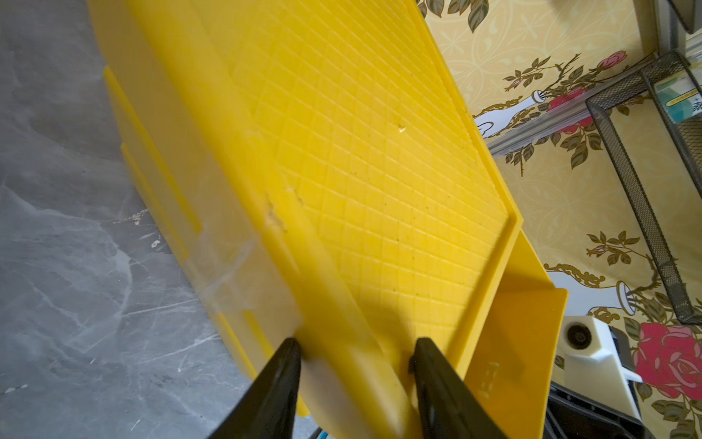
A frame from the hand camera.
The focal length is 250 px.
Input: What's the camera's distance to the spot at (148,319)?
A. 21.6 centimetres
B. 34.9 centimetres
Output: A.
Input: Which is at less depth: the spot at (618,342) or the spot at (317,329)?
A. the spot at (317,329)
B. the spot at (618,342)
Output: A.
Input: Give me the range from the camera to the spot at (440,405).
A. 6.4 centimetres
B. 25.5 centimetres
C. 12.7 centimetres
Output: A.
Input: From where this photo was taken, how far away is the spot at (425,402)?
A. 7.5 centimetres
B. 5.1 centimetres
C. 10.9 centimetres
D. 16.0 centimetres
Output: A.
